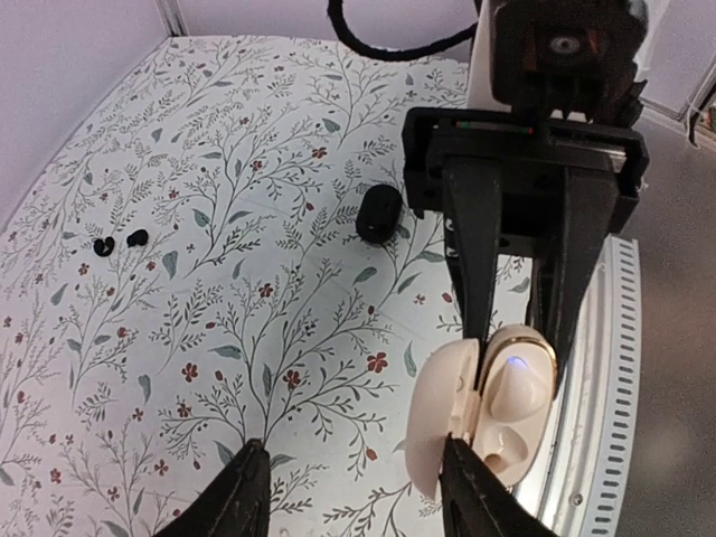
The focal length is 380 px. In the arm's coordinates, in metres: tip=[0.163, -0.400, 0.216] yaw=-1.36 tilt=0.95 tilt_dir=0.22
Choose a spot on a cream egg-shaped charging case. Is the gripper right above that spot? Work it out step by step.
Cream egg-shaped charging case: pixel (500, 416)
Where the gripper would land: (361, 457)
Error right in the picture: about 0.042 m
Error up in the picture: about 0.009 m
Picture right, in the arm's axes = (cos(yaw), sin(yaw)) = (cos(-1.36), sin(-1.36)) = (0.209, -0.978)
Picture up, in the arm's axes = (-sin(yaw), cos(yaw)) = (0.978, 0.209)
Move = error right * picture right + error up * picture up = 0.042 * (0.209, -0.978) + 0.009 * (0.978, 0.209) = (0.018, -0.039) m
Goal = tip + move = (0.163, -0.400) + (0.018, -0.039) = (0.181, -0.439) m
Distance to move = sqrt(0.018^2 + (-0.039)^2) = 0.043 m
Lined up (within 0.02 m)? 0.043 >= 0.02, so no
